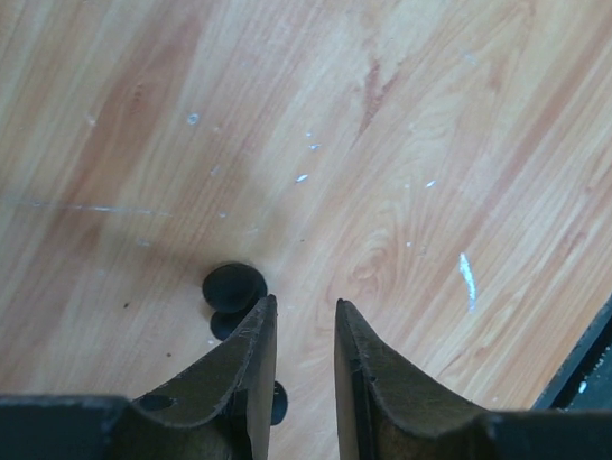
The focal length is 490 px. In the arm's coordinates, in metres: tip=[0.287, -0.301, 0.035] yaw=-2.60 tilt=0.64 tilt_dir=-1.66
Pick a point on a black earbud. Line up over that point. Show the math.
Black earbud: pixel (233, 286)
Where the gripper would land: (276, 275)
Gap right in the image ≈ -0.017 m
Gap up in the image ≈ 0.001 m
Image right, in the arm's axes = (cos(yaw), sin(yaw)) = (cos(-2.60), sin(-2.60)) = (-0.857, -0.516)
Image up, in the arm's axes = (-sin(yaw), cos(yaw)) = (0.516, -0.857)
Move = gap right × image right + gap up × image up = -0.017 × (-0.857, -0.516) + 0.001 × (0.516, -0.857) = (0.015, 0.008) m
New position = tip + move = (0.287, -0.301) + (0.015, 0.008) = (0.302, -0.293) m
Distance to move = √(0.015² + 0.008²) = 0.017 m
Already lined up (within 0.02 m)? 0.017 < 0.02, so yes
